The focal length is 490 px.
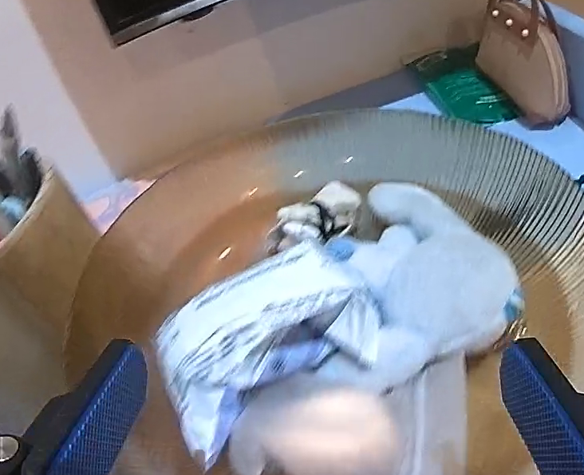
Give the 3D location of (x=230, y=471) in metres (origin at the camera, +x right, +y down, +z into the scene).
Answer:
(-0.027, 0.100, 0.193)

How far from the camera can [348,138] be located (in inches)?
13.15

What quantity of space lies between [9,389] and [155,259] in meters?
0.135

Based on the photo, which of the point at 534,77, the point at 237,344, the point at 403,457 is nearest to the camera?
the point at 403,457

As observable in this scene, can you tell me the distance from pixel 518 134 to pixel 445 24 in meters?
0.169

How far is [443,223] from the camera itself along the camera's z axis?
10.70 inches

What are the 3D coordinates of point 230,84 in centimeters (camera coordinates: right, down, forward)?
(-6.1, -14.9, 46.2)

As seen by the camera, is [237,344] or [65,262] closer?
[237,344]

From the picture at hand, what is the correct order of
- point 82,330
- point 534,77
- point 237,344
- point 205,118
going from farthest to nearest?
point 205,118
point 534,77
point 82,330
point 237,344

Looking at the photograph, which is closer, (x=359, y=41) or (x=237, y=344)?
(x=237, y=344)

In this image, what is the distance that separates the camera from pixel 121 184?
1.549 ft

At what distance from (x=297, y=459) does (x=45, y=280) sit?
0.551 ft

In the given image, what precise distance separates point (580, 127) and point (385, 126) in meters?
0.175

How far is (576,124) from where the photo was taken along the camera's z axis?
349 millimetres

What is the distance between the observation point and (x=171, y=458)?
19.8 centimetres

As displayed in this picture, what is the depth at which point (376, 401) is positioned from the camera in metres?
0.199

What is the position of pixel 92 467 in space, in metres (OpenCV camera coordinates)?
(-0.040, 0.046, 0.084)

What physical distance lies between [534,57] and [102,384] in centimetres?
36.7

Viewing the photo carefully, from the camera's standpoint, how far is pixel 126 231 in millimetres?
280

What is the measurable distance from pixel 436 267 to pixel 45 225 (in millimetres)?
210

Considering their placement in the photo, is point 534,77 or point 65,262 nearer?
point 65,262

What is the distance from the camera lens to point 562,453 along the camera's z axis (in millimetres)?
76

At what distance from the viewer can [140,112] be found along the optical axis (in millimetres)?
461
